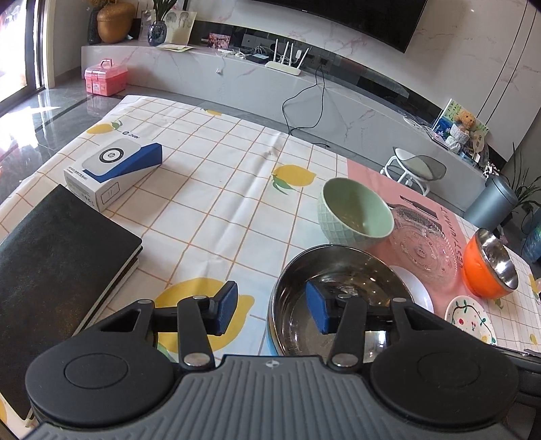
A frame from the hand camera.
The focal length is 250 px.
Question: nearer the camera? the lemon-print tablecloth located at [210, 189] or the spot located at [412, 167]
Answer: lemon-print tablecloth

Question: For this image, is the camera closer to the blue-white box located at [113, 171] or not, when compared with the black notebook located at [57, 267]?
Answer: No

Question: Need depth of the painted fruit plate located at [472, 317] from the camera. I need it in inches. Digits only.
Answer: 10.6

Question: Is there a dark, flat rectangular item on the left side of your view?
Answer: Yes, there is.

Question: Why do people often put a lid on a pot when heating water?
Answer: A lid keeps the heat in, so the water boils sooner.

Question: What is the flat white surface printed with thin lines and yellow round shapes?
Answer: A tablecloth.

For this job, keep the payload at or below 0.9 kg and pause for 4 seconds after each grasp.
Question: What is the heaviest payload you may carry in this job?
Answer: I may carry at most 0.9 kg.

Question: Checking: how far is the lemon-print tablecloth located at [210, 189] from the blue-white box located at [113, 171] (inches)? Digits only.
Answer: 4.9

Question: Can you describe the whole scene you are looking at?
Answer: I see a table with a patterned cloth, holding several round containers, some plates and a few flat or boxy items. My dark gripper fingers are at the bottom of the view. Behind the table is a room with a long low cabinet and a pale floor.

